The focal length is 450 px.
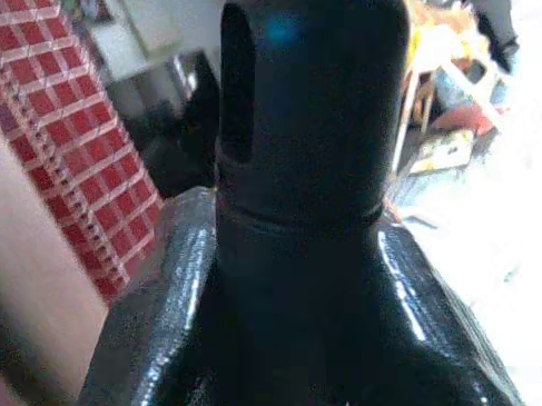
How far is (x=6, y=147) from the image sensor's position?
26.19 inches

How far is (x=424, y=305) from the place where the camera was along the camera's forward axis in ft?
0.208

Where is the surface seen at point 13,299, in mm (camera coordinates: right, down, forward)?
(-522, 197, 889)

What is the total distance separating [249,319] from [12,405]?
100.3 cm

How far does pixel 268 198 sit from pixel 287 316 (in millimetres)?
17

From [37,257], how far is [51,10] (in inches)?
16.71

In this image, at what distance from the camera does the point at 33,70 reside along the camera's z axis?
0.638 meters

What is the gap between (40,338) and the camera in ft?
3.023

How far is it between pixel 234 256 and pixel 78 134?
2.325 ft

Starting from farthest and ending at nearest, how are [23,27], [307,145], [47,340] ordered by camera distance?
[47,340] → [23,27] → [307,145]

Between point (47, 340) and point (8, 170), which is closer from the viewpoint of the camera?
point (8, 170)

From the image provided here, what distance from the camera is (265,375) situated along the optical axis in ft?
0.227

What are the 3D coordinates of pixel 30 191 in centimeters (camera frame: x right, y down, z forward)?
(-38.7, -1.8, 69.9)

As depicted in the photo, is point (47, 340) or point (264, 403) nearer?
point (264, 403)

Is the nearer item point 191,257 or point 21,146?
point 191,257

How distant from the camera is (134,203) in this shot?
0.769 meters

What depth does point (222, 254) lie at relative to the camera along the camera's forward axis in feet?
0.207

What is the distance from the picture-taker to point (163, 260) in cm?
6.7

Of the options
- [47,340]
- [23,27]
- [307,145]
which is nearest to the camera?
[307,145]

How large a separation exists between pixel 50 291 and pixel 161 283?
872mm

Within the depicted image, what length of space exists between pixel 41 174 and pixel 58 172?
32 millimetres

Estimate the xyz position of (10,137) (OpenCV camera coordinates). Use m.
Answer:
(-0.391, -0.099, 0.646)

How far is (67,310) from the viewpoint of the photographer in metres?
0.832
